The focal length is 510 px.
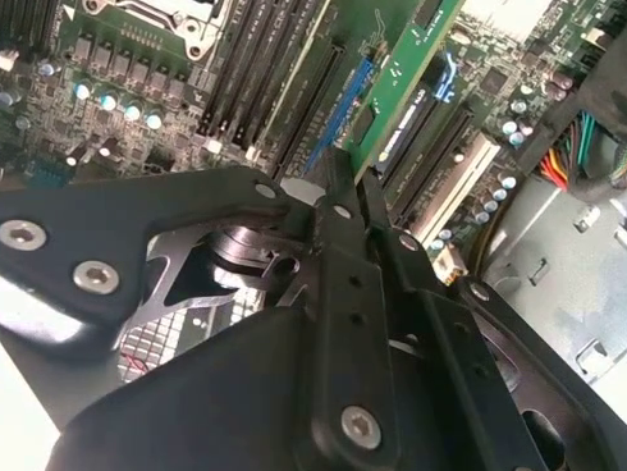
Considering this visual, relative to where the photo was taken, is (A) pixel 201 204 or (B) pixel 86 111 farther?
(B) pixel 86 111

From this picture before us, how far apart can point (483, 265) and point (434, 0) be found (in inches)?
8.36

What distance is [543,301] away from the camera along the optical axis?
0.267 metres

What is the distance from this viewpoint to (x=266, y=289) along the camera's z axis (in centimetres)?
11.9

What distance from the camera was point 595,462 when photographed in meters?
0.090

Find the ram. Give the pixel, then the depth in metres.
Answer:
(413, 44), 0.152 metres

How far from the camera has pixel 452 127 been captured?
0.931 ft

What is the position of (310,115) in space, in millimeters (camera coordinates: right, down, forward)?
(-2, -67, 283)

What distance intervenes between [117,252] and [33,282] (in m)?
0.014

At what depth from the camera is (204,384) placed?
71 millimetres

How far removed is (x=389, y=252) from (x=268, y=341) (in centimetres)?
5.2

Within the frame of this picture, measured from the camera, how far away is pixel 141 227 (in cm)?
8.7

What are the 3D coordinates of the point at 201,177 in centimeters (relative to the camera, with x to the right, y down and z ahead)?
(-2.4, -1.3, 10.9)

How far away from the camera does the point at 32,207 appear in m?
0.079

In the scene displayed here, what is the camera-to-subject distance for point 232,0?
0.815ft

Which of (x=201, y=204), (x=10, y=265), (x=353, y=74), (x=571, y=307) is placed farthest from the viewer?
(x=353, y=74)

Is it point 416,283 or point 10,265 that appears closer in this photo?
point 10,265

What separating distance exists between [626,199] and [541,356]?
16.6cm
